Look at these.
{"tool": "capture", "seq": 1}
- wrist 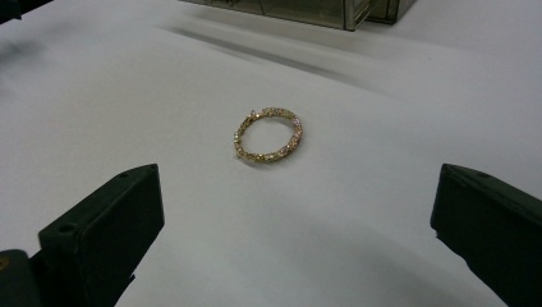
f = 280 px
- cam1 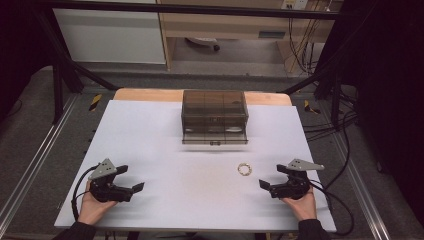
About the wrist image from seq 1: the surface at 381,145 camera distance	16 cm.
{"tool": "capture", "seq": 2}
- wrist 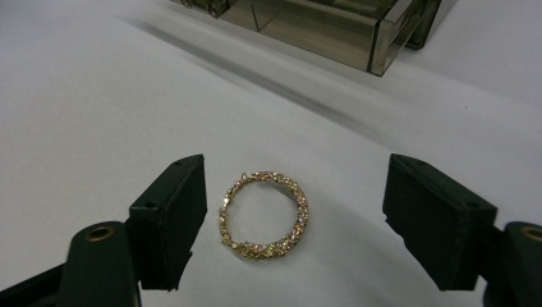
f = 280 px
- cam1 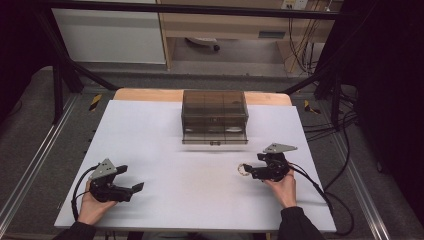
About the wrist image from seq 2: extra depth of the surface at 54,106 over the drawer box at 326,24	8 cm.
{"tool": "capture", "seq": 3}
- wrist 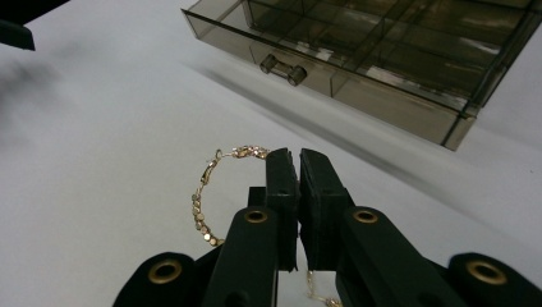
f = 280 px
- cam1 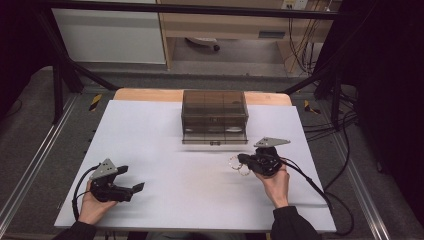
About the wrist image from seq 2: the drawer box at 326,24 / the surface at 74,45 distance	24 cm.
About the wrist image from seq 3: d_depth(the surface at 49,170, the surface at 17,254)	4 cm.
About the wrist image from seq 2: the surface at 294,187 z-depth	14 cm.
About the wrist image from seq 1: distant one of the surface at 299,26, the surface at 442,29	The surface at 299,26.
